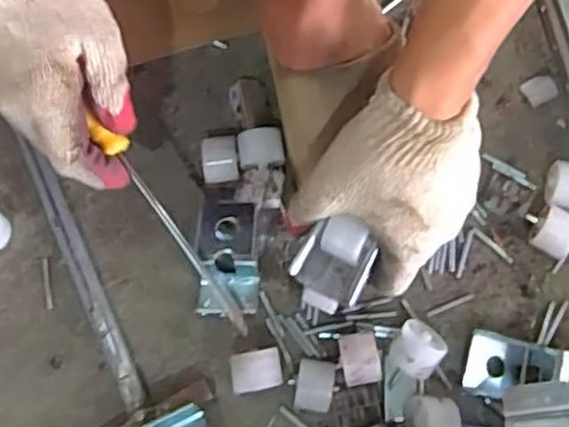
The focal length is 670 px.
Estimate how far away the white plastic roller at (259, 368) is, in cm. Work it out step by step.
Edge pixels: (230, 376), (282, 366)
True size ≈ 3.7 cm
Size in pixels = √((282 - 230)² + (376 - 366)²) = 53 px
Distance = focal length · true size / size in pixels = 670 · 3.7 / 53 = 46.8 cm
